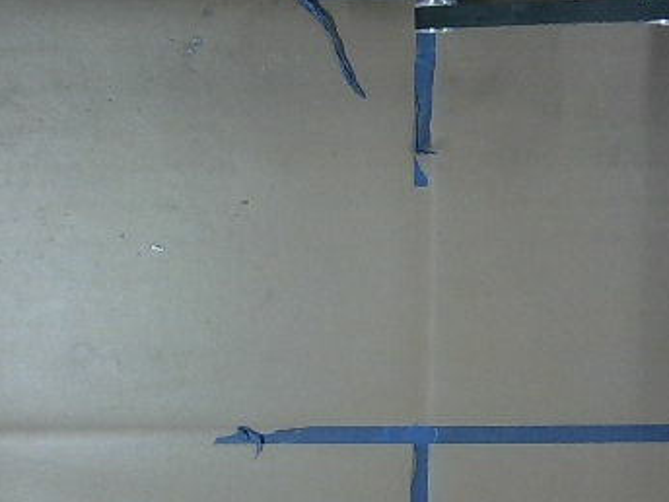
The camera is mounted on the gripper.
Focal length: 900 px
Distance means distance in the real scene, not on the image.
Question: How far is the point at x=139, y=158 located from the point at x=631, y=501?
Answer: 0.326 m.

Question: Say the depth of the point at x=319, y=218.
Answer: 0.476 m.

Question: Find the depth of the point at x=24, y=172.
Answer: 0.478 m.

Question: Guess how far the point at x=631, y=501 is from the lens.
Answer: 0.500 m.

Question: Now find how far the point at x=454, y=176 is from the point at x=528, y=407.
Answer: 0.134 m.

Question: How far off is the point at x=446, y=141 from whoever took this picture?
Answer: 0.465 m.

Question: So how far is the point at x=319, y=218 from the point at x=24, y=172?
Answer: 0.156 m.

